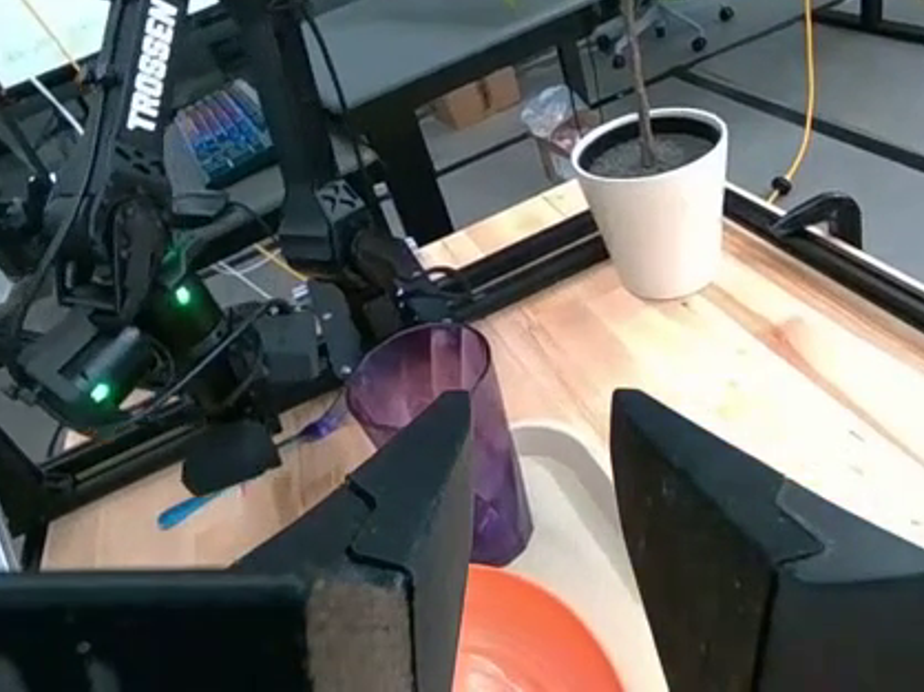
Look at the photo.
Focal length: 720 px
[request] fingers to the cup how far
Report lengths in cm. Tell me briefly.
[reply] The separation between the fingertips and the cup measures 36.8 centimeters.
